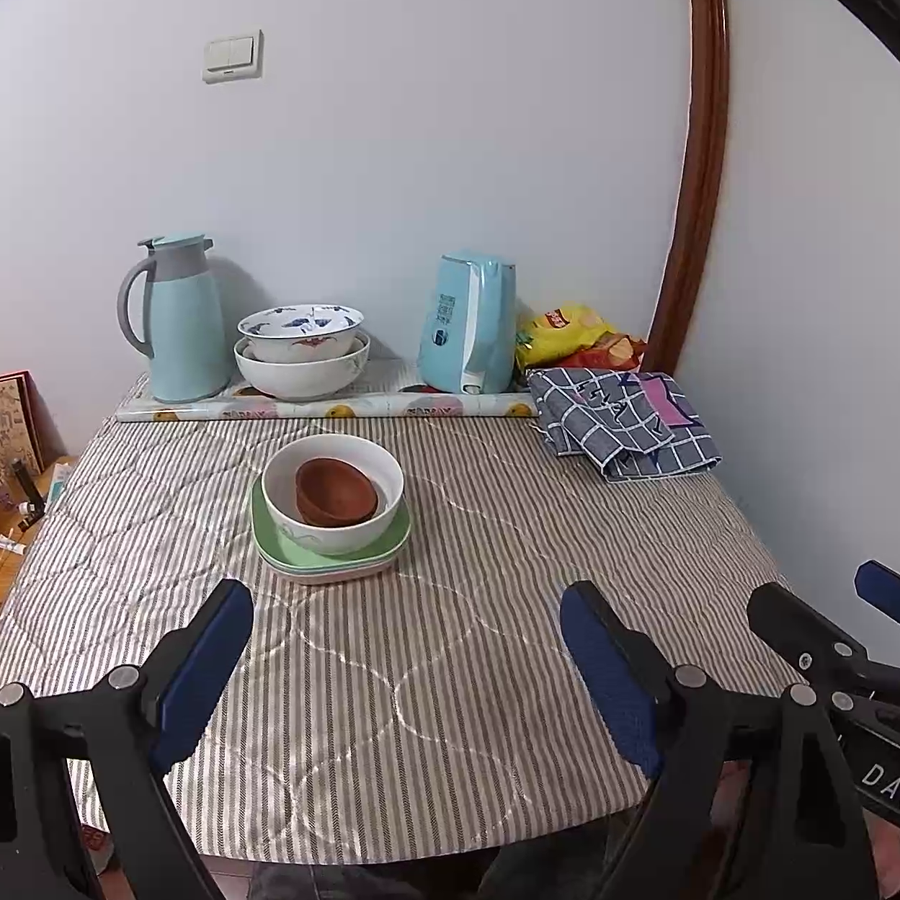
Query: Would the teal thermos jug be on the right or left hand side of a person looking over the camera's shoulder?
Result: Left.
Query: If the wrist camera were rolled a full turn about its viewing axis before the shot, which side of the teal thermos jug would the blue kettle appear on, left or right?
Result: Right.
Query: Suppose a robot drags the larger white bowl located at 303,377 a little to the right. Relative to the image, is that away from the centre or toward the centre?
Result: Toward the centre.
